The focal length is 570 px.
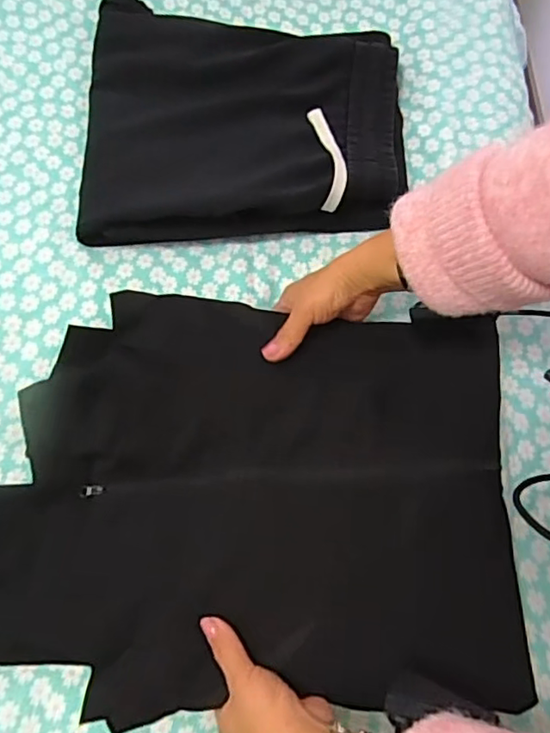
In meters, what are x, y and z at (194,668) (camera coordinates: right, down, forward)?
(-0.055, 0.211, 0.449)

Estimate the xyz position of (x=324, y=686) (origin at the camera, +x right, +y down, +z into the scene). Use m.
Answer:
(0.037, 0.219, 0.437)

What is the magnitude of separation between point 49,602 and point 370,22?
67.7cm

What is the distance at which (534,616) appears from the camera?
47.5 centimetres

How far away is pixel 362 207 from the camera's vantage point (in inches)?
21.56

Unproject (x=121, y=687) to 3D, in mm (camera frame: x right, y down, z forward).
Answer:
(-108, 225, 455)

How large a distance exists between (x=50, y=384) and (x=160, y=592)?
0.604 feet

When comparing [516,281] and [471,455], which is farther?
[471,455]

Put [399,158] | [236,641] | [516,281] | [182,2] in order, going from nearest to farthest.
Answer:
[516,281], [236,641], [399,158], [182,2]

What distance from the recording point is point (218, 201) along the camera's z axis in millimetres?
516

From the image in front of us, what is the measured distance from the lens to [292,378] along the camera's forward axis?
1.627ft

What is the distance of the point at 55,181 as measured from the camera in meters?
0.58

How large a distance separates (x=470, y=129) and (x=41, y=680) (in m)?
0.63

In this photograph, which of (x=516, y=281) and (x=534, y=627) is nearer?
(x=516, y=281)

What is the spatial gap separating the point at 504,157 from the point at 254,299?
0.27 metres

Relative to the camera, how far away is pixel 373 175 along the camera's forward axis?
52.4 centimetres

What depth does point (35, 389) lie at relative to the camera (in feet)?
1.59

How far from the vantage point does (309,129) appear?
55.6cm

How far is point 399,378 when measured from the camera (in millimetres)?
489

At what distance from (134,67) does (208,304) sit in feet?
0.95

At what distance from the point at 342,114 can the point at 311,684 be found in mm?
502

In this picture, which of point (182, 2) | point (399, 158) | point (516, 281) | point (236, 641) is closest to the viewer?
point (516, 281)

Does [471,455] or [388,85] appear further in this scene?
[388,85]
